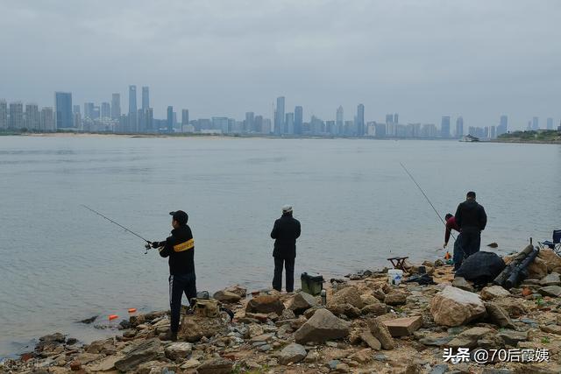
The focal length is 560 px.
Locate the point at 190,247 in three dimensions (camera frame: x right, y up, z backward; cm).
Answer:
(-124, -84, -777)

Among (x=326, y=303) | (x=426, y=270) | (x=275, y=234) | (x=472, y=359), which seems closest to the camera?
(x=472, y=359)

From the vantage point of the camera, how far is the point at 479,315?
24.1ft

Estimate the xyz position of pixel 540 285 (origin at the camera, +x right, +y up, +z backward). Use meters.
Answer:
(4.46, -1.69, -9.66)

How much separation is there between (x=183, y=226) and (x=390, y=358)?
319cm

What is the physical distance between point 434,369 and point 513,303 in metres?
2.73

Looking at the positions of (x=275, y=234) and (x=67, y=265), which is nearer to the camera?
(x=275, y=234)

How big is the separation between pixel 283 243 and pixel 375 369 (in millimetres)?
4596

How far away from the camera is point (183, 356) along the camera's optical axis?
7105mm

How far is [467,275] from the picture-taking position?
32.5ft

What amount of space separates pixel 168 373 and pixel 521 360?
4000 mm

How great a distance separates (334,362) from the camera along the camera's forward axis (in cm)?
642

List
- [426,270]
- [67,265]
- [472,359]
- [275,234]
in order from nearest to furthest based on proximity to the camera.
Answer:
1. [472,359]
2. [275,234]
3. [426,270]
4. [67,265]

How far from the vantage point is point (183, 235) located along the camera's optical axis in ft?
25.1

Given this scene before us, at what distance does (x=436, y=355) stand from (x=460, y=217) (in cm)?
532

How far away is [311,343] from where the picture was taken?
7.01 metres

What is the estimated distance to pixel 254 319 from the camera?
8734mm

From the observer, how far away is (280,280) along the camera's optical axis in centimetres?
1116

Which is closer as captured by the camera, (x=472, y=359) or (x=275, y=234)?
(x=472, y=359)

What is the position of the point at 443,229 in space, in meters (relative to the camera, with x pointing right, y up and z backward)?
(6.57, -1.70, -22.75)

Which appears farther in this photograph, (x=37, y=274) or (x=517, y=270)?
(x=37, y=274)

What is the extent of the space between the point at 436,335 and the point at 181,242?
3.54 m

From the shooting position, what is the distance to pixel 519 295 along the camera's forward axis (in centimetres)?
912
